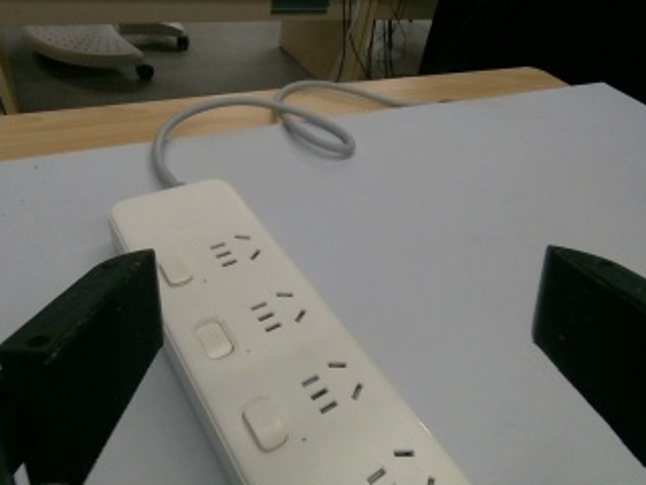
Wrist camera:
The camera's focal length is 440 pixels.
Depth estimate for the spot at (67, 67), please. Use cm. 156.4 centimetres.
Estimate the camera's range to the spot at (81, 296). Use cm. 7.5 centimetres.
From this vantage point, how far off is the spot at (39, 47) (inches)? 57.7 inches.
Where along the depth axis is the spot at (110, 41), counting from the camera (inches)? 60.5 inches.
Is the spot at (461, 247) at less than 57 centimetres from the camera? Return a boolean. True
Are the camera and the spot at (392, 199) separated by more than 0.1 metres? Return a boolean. True
